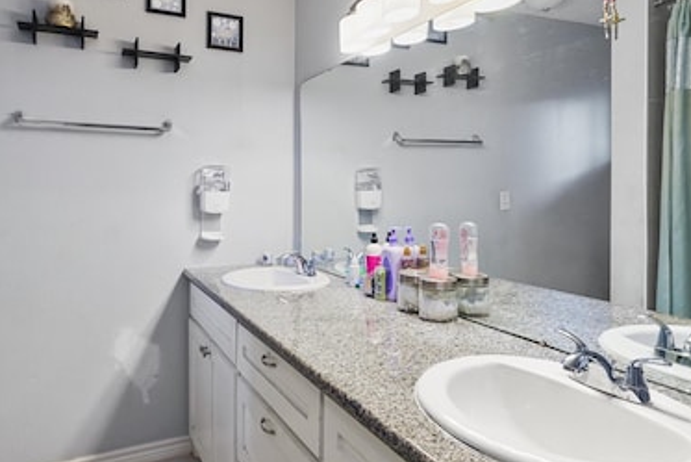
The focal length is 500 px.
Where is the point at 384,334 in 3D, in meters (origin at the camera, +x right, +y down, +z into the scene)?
(0.10, 0.27, 1.32)

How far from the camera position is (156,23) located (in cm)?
220

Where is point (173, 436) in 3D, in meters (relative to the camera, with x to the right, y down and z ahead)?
(-0.81, 0.96, 2.36)

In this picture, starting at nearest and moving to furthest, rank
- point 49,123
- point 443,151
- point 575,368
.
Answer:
1. point 575,368
2. point 443,151
3. point 49,123

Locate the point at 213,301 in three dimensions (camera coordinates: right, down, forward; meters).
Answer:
(-0.50, 0.26, 1.87)

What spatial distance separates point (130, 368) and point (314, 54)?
169 cm

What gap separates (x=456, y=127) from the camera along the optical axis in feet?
5.28

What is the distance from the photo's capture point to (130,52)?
2114 mm

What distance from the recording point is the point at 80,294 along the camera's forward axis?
2142 mm

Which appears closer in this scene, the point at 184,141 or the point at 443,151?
the point at 443,151

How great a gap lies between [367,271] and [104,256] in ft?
3.93

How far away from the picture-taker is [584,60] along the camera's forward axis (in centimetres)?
117

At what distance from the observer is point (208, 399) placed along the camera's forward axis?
197cm

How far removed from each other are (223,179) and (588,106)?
1.68 metres

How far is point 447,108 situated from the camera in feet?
5.46

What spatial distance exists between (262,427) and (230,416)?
347mm

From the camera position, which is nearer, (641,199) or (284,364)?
(641,199)

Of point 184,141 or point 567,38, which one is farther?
point 184,141

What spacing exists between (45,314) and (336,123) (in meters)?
1.50

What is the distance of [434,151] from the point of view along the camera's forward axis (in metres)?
1.71

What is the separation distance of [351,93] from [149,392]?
5.35ft

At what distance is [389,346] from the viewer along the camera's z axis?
1.23m

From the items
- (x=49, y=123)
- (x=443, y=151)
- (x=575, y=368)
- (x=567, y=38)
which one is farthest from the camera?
(x=49, y=123)
